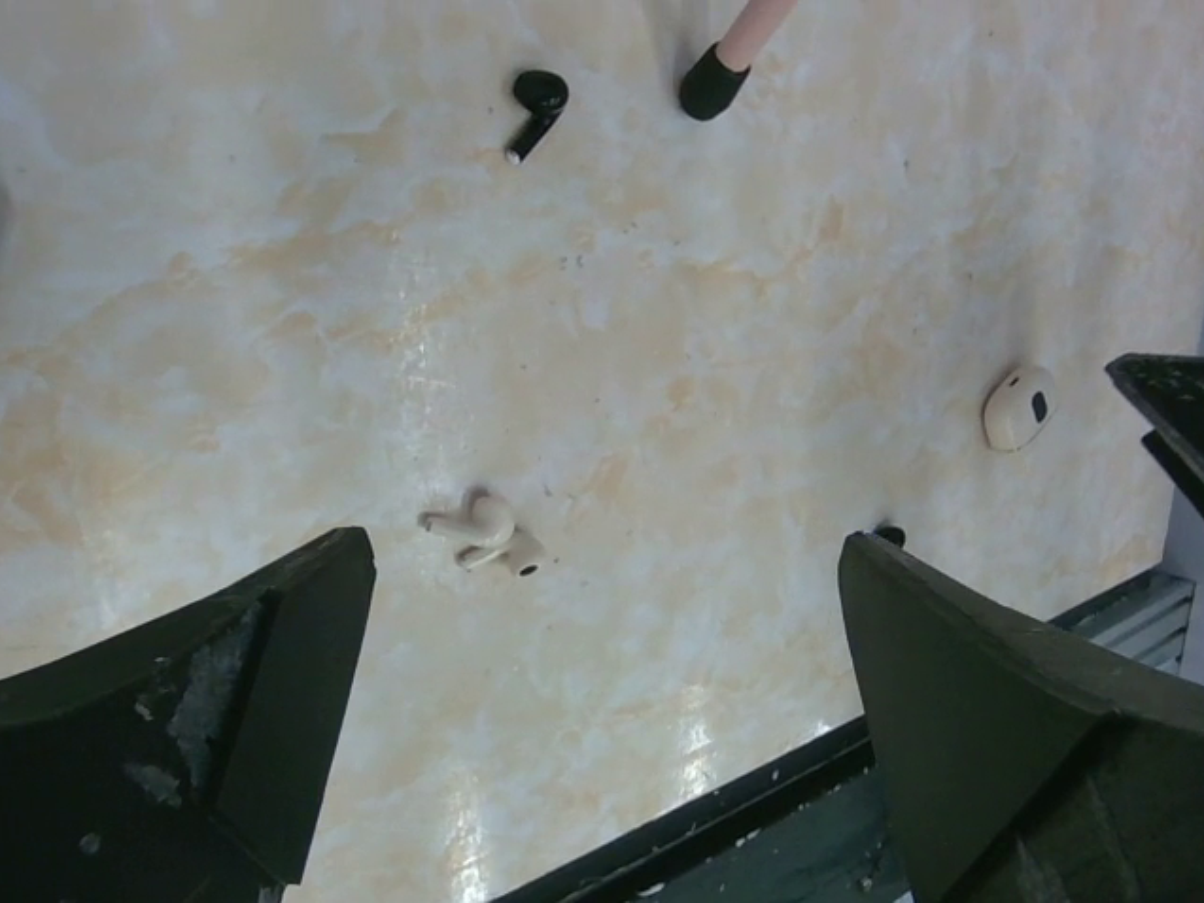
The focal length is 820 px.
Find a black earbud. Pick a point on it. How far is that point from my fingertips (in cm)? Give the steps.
Where the fingertips would meet: pixel (599, 556), depth ≈ 14.9 cm
Black earbud: pixel (537, 85), depth ≈ 27.3 cm
Ahead = object depth − fingertip depth = 27.3 − 14.9 = 12.4 cm
Right of the fingertips ≈ -2.1 cm
Down from the fingertips ≈ -14.1 cm
Total distance = √(ahead² + right² + down²) = √(12.4² + (-2.1)² + (-14.1)²) = 18.9 cm
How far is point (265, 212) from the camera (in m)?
0.242
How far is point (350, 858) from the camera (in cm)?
30.5
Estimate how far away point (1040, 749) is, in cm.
8.0
